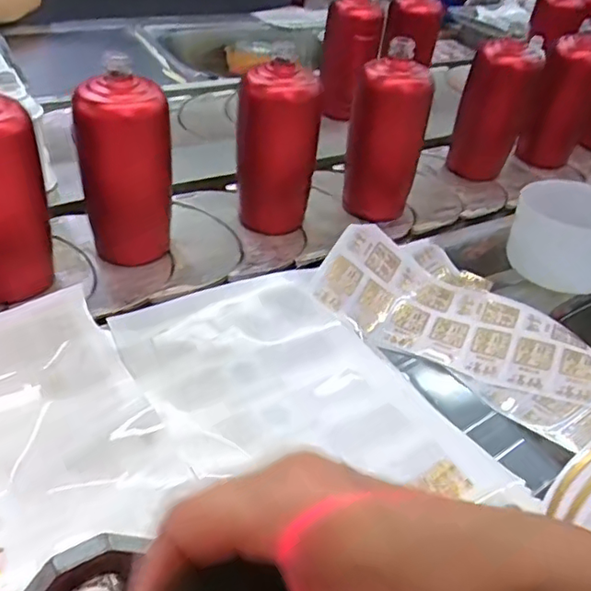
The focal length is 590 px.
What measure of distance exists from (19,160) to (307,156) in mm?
274

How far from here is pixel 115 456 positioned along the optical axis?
1.174ft

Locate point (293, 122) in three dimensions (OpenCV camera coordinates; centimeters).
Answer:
(-0.2, -17.0, 58.4)

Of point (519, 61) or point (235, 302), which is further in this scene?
point (519, 61)

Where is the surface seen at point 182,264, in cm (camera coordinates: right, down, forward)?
(-11.4, -3.1, 59.9)

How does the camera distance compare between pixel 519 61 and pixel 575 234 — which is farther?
pixel 519 61

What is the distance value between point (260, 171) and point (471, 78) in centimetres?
35.0

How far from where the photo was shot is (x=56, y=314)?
0.451 meters

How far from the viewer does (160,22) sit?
1.320 m

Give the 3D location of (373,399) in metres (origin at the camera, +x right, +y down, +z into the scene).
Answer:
(0.065, 0.088, 0.498)

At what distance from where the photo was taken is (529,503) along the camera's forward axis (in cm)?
41.1

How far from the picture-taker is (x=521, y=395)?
0.516m

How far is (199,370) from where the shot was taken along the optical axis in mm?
486

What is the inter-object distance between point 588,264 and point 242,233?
15.71 inches

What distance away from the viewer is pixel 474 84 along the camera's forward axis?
2.566 feet

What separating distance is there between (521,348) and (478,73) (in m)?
0.403

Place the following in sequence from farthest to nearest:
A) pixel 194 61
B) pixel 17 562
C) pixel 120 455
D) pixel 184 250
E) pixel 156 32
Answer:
pixel 194 61, pixel 156 32, pixel 184 250, pixel 120 455, pixel 17 562

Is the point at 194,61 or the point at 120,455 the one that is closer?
the point at 120,455

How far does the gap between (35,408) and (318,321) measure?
0.259 metres

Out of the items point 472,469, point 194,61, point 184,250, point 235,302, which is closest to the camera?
point 472,469

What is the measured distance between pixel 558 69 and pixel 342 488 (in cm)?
80.4

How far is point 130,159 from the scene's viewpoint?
53.4 cm

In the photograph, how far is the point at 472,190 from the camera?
800 millimetres
